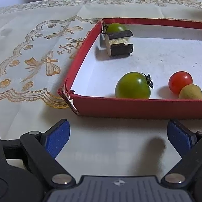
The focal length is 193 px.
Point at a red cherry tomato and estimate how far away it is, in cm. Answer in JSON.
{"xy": [180, 82], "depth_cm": 20.3}
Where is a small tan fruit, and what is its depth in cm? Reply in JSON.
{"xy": [191, 92], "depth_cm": 18.0}
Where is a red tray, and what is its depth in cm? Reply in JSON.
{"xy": [172, 108], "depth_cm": 16.6}
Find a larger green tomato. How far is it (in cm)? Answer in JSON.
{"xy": [133, 85], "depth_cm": 18.2}
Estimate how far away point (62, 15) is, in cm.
46.4
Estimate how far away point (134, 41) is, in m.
0.321
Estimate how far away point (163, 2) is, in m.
0.560
